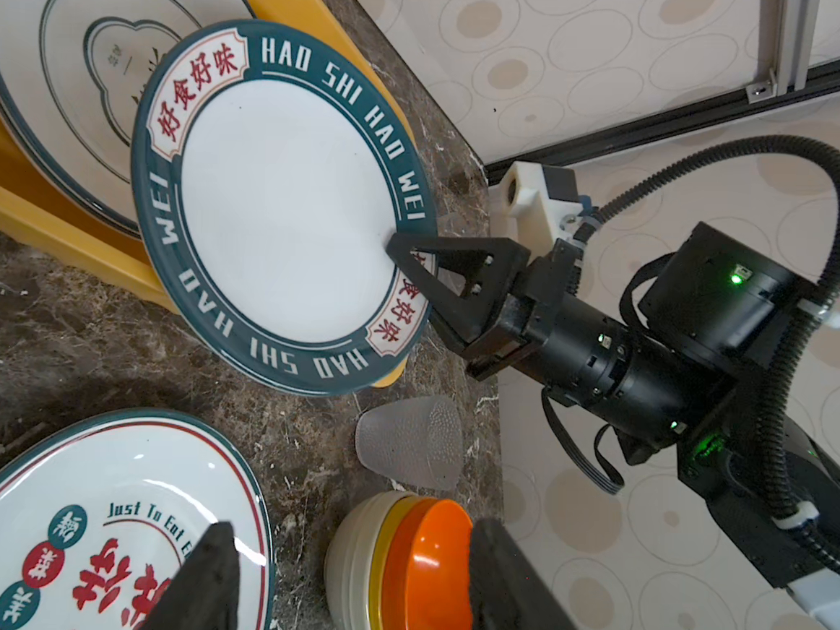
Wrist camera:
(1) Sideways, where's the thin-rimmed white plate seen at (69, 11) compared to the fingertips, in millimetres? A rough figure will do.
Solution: left: 150
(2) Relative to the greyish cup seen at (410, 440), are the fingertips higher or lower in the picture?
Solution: lower
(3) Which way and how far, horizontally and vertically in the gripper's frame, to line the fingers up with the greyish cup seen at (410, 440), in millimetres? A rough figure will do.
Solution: right: 53, then down: 207
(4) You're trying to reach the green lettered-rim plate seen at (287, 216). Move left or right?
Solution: left
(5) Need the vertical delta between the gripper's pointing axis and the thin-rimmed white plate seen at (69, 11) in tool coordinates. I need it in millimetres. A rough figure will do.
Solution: up: 89
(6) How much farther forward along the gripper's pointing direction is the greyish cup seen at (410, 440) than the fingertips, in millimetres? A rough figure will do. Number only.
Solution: 239
